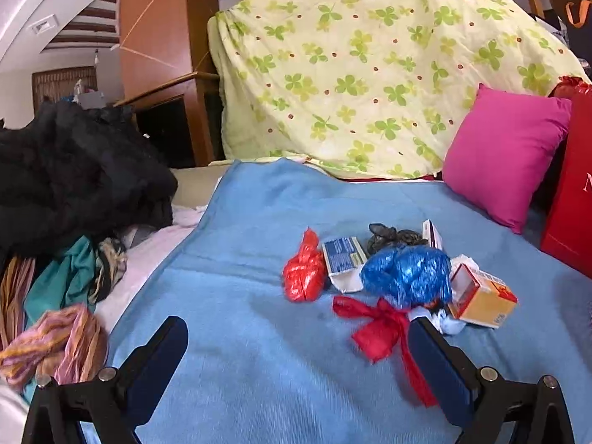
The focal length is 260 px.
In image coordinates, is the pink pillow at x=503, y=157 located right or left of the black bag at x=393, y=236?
right
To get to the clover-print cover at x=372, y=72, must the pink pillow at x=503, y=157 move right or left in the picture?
left
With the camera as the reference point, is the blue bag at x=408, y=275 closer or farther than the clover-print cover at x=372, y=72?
closer
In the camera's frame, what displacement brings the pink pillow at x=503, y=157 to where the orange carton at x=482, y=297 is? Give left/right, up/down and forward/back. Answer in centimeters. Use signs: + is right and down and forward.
-27.0, 25.3, -20.1
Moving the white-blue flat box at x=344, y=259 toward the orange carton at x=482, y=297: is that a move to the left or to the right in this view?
right
